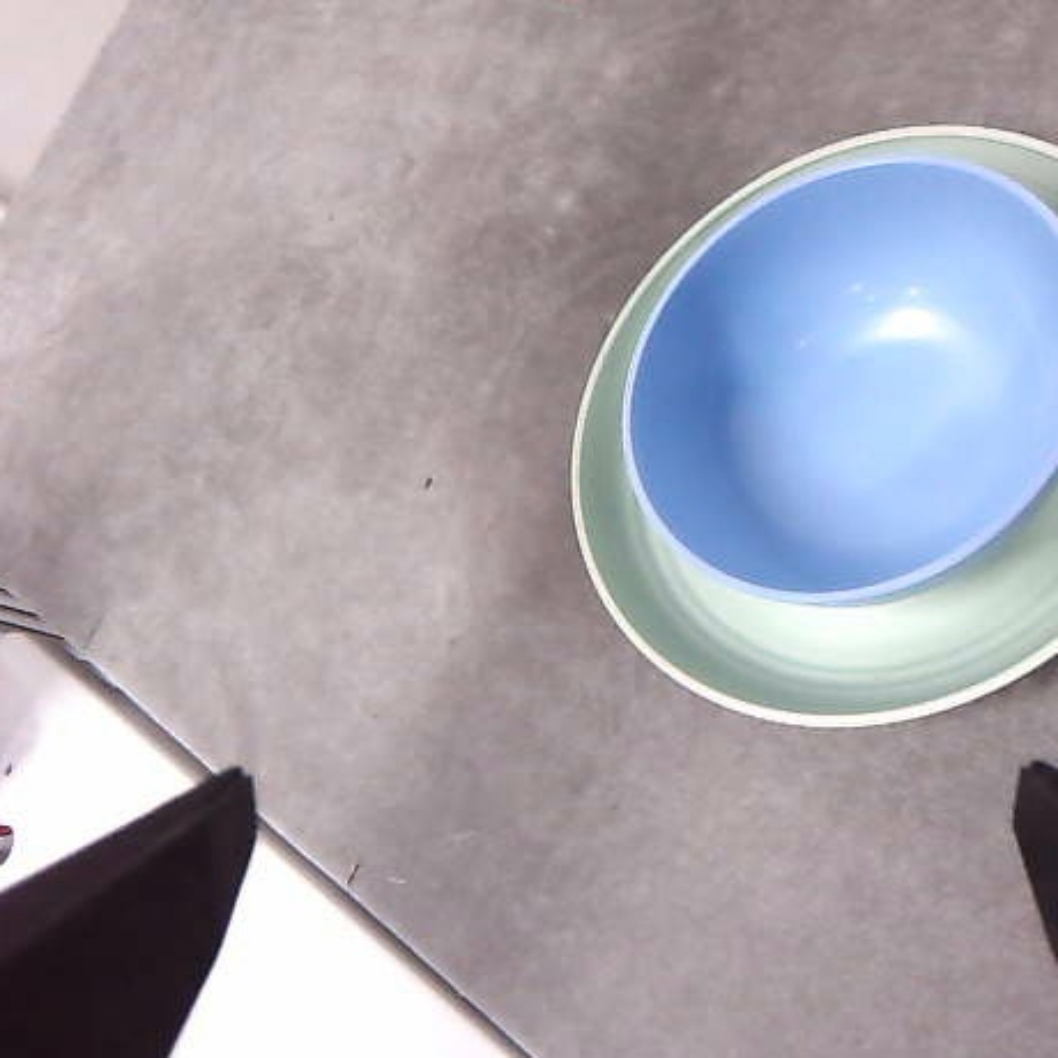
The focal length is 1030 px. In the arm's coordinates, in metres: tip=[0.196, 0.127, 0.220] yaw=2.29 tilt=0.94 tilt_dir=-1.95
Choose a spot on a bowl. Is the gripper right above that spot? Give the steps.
Bowl: pixel (859, 385)
Where the gripper would land: (1022, 932)
Offset right in the image ≈ -0.025 m
Offset up in the image ≈ 0.172 m
Image right, in the arm's axes = (cos(yaw), sin(yaw)) = (cos(2.29), sin(2.29)) = (-0.659, 0.752)
Image up, in the arm's axes = (-sin(yaw), cos(yaw)) = (-0.752, -0.659)
Move = offset right * image right + offset up * image up = -0.025 * (-0.659, 0.752) + 0.172 * (-0.752, -0.659) = (-0.113, -0.132) m
New position = tip + move = (0.196, 0.127) + (-0.113, -0.132) = (0.083, -0.005) m
Length of the move = sqrt((-0.113)^2 + (-0.132)^2) = 0.174 m
Lined up (within 0.02 m)? 0.174 >= 0.02, so no
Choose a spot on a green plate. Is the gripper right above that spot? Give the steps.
Green plate: pixel (921, 654)
Where the gripper would land: (1022, 932)
Offset right in the image ≈ -0.016 m
Offset up in the image ≈ 0.078 m
Image right, in the arm's axes = (cos(yaw), sin(yaw)) = (cos(2.29), sin(2.29)) = (-0.659, 0.752)
Image up, in the arm's axes = (-sin(yaw), cos(yaw)) = (-0.752, -0.659)
Move = offset right * image right + offset up * image up = -0.016 * (-0.659, 0.752) + 0.078 * (-0.752, -0.659) = (-0.048, -0.063) m
New position = tip + move = (0.196, 0.127) + (-0.048, -0.063) = (0.148, 0.064) m
Length of the move = sqrt((-0.048)^2 + (-0.063)^2) = 0.079 m
Lined up (within 0.02 m)? 0.079 >= 0.02, so no
